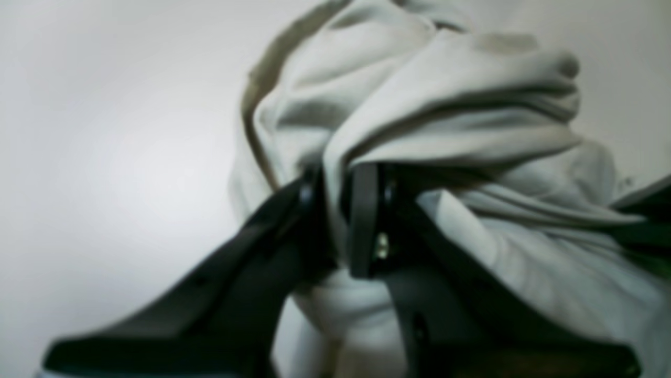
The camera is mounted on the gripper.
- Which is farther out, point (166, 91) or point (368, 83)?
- Point (166, 91)
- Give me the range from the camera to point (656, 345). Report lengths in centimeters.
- 11.0 centimeters
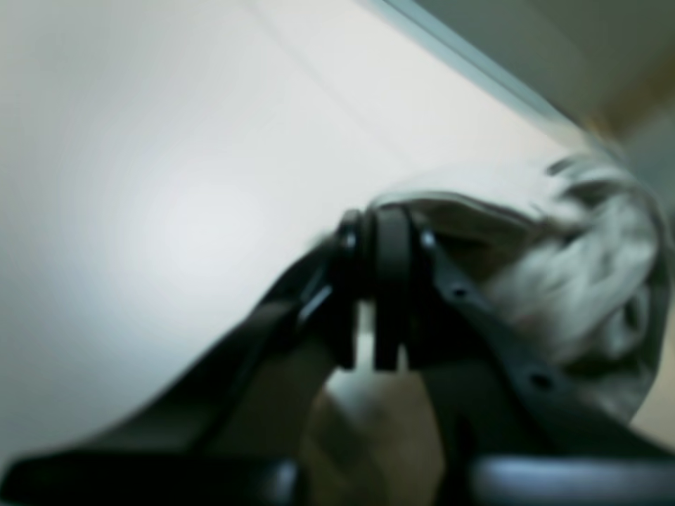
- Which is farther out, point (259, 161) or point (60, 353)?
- Point (259, 161)
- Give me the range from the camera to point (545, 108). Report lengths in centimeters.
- 70.0 centimeters
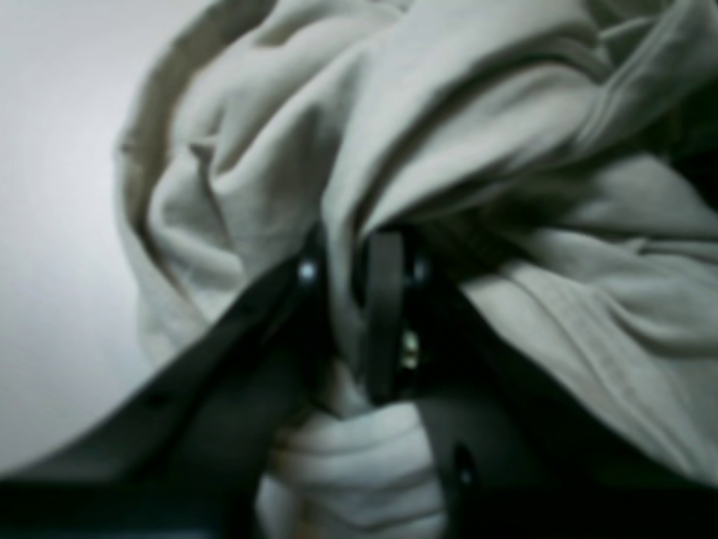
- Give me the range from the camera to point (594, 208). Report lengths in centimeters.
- 11.1 centimeters
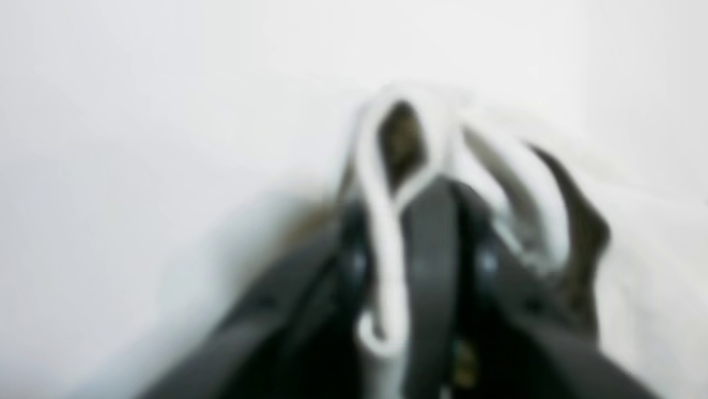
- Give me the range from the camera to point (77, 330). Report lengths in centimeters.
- 13.3 centimeters
